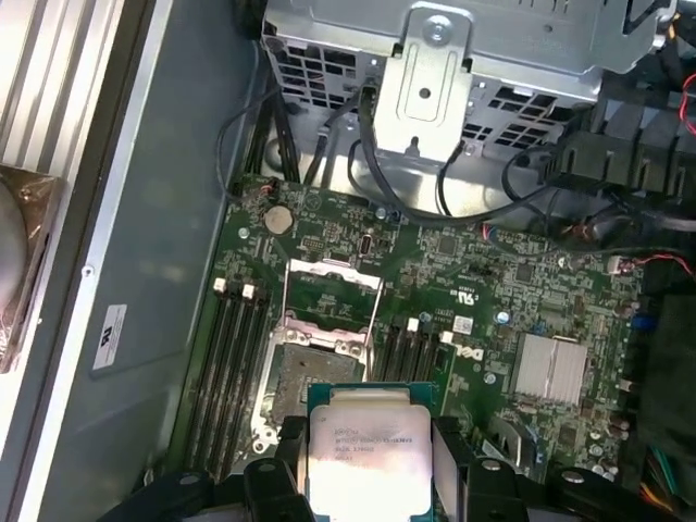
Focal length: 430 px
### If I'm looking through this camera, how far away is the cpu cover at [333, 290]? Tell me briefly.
From the viewpoint of this photo, the cpu cover at [333, 290] is 0.310 meters away.

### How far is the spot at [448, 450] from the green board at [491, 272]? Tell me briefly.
The distance of the spot at [448, 450] from the green board at [491, 272] is about 0.202 meters.

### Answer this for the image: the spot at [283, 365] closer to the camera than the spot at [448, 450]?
no

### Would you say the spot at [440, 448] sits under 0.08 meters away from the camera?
no

